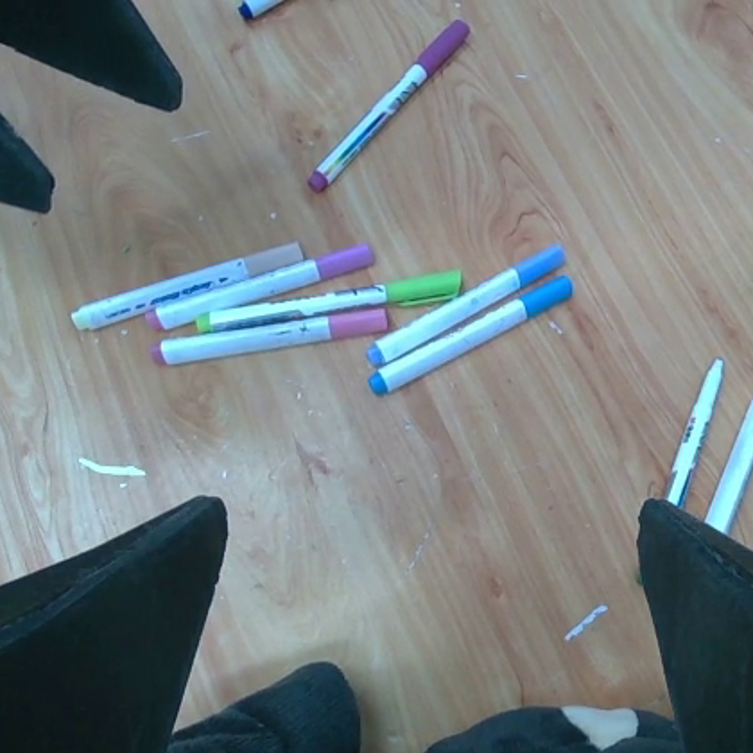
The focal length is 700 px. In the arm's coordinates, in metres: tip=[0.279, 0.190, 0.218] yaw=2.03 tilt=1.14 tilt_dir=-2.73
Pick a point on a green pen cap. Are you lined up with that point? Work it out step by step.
Green pen cap: pixel (441, 285)
Spot straight below the gripper: (405, 576)
Offset right in the image ≈ 0.016 m
Offset up in the image ≈ 0.153 m
Image right, in the arm's axes = (cos(yaw), sin(yaw)) = (cos(2.03), sin(2.03)) = (-0.443, 0.896)
Image up, in the arm's axes = (-sin(yaw), cos(yaw)) = (-0.896, -0.443)
Move = offset right × image right + offset up × image up = 0.016 × (-0.443, 0.896) + 0.153 × (-0.896, -0.443) = (-0.144, -0.053) m
New position = tip + move = (0.279, 0.190) + (-0.144, -0.053) = (0.135, 0.137) m
Length of the move = √((-0.144)² + (-0.053)²) = 0.153 m
Lined up (within 0.02 m)? 0.153 ≥ 0.02, so no
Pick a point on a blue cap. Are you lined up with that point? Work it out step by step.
Blue cap: pixel (529, 269)
Spot straight below the gripper: (405, 576)
Offset right in the image ≈ 0.063 m
Offset up in the image ≈ 0.164 m
Image right, in the arm's axes = (cos(yaw), sin(yaw)) = (cos(2.03), sin(2.03)) = (-0.443, 0.896)
Image up, in the arm's axes = (-sin(yaw), cos(yaw)) = (-0.896, -0.443)
Move = offset right × image right + offset up × image up = 0.063 × (-0.443, 0.896) + 0.164 × (-0.896, -0.443) = (-0.175, -0.016) m
New position = tip + move = (0.279, 0.190) + (-0.175, -0.016) = (0.104, 0.174) m
Length of the move = √((-0.175)² + (-0.016)²) = 0.176 m
Lined up (within 0.02 m)? 0.176 ≥ 0.02, so no
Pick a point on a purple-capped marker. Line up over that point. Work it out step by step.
Purple-capped marker: pixel (454, 34)
Spot straight below the gripper: (405, 576)
Offset right in the image ≈ 0.022 m
Offset up in the image ≈ 0.318 m
Image right, in the arm's axes = (cos(yaw), sin(yaw)) = (cos(2.03), sin(2.03)) = (-0.443, 0.896)
Image up, in the arm's axes = (-sin(yaw), cos(yaw)) = (-0.896, -0.443)
Move = offset right × image right + offset up × image up = 0.022 × (-0.443, 0.896) + 0.318 × (-0.896, -0.443) = (-0.295, -0.121) m
New position = tip + move = (0.279, 0.190) + (-0.295, -0.121) = (-0.016, 0.069) m
Length of the move = √((-0.295)² + (-0.121)²) = 0.319 m
Lined up to begin with (within 0.02 m)? 0.319 ≥ 0.02, so no
